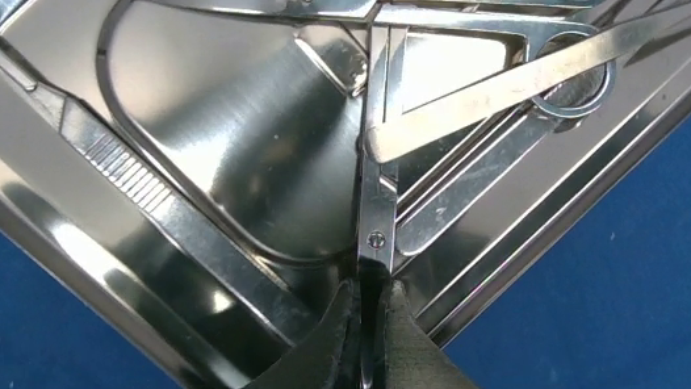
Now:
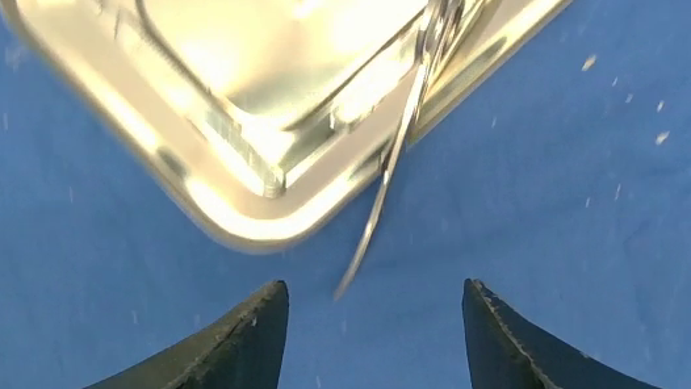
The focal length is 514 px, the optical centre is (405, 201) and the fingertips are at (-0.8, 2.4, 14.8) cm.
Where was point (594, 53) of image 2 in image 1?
out of view
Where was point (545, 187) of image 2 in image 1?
[675, 315]
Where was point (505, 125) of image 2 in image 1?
[626, 241]
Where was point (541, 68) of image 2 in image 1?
[671, 167]
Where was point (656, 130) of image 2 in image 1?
out of view
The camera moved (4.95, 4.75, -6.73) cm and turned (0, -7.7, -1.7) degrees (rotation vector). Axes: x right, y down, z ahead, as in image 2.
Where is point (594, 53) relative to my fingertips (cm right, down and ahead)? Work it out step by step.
In image 1: out of view, so can't triangulate
Depth by eye ≈ 21.7 cm
Right of the camera = (x - centre x) × depth / focal length = (594 - 405) × 21.7 / 514 = 8.0 cm
Down from the camera = (y - centre y) × depth / focal length = (53 - 201) × 21.7 / 514 = -6.2 cm
From the fingertips = (right, down, depth) - fingertips = (8.0, -6.2, 21.7) - (-0.8, 2.4, 14.8) = (8.8, -8.6, 6.9) cm
If I closed now, would that point be between the fingertips? no
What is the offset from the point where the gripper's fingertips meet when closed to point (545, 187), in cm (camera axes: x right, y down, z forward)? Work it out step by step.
In image 1: (675, 315)
Lens distortion: small
Without the rotation = (675, 315) rotated by (0, 7.7, 1.7) degrees = (766, 334)
Parallax in x = 766 - 545 = 221 px
Pixels from centre = 766 - 405 = 361 px
Depth = (focal length × move right - pixels from centre × move ahead) / parallax = (514 × 4.95 - 361 × (-6.73)) / 221 = (2544.3 - (-2429.53)) / 221 = 4973.83 / 221 = 22.5 cm
Right of the camera = (x - centre x) × depth / focal length = (545 - 405) × 22.5 / 514 = 6.1 cm
Down from the camera = (y - centre y) × depth / focal length = (187 - 201) × 22.5 / 514 = -0.6 cm
From the fingertips = (right, down, depth) - fingertips = (6.1, -0.6, 22.5) - (-0.8, 2.4, 14.8) = (6.9, -3.0, 7.7) cm
If I closed now, would that point be between the fingertips? no
